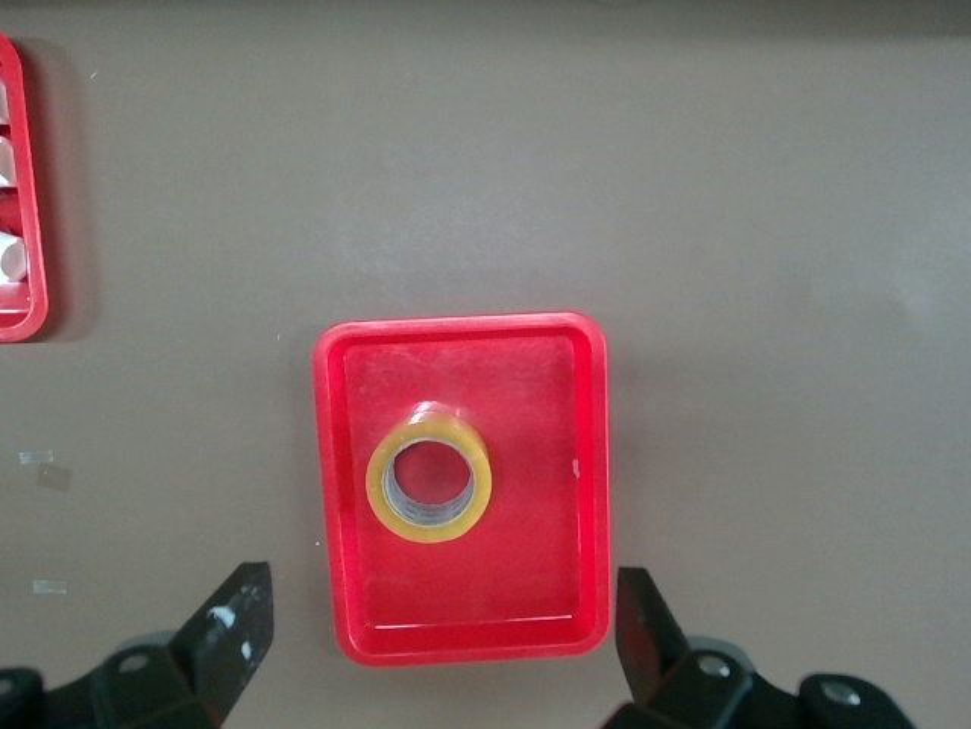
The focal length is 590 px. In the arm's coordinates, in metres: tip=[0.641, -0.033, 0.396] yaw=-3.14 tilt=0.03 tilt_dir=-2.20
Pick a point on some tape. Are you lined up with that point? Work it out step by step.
Tape: at (380, 489)
Going straight down, the gripper lands at: (466, 391)
Error right in the image ≈ -0.077 m
Error up in the image ≈ -0.079 m
Image right, in the arm's axes = (cos(yaw), sin(yaw)) = (cos(-3.14), sin(-3.14)) = (-1.000, -0.002)
Image up, in the arm's axes = (-sin(yaw), cos(yaw)) = (0.002, -1.000)
Move = error right · image right + error up · image up = -0.077 · (-1.000, -0.002) + (-0.079) · (0.002, -1.000) = (0.077, 0.079) m
Goal = tip + move = (0.641, -0.033) + (0.077, 0.079) = (0.718, 0.046) m
Distance to move = √(0.077² + 0.079²) = 0.110 m
Lined up (within 0.02 m)? 0.110 ≥ 0.02, so no
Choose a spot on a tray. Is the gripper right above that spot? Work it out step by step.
Tray: at (531, 456)
Going straight down, the gripper lands at: (466, 391)
Error right in the image ≈ 0.062 m
Error up in the image ≈ -0.065 m
Image right, in the arm's axes = (cos(yaw), sin(yaw)) = (cos(-3.14), sin(-3.14)) = (-1.000, -0.002)
Image up, in the arm's axes = (-sin(yaw), cos(yaw)) = (0.002, -1.000)
Move = error right · image right + error up · image up = 0.062 · (-1.000, -0.002) + (-0.065) · (0.002, -1.000) = (-0.062, 0.065) m
Goal = tip + move = (0.641, -0.033) + (-0.062, 0.065) = (0.579, 0.032) m
Distance to move = √((-0.062)² + 0.065²) = 0.090 m
Lined up (within 0.02 m)? 0.090 ≥ 0.02, so no
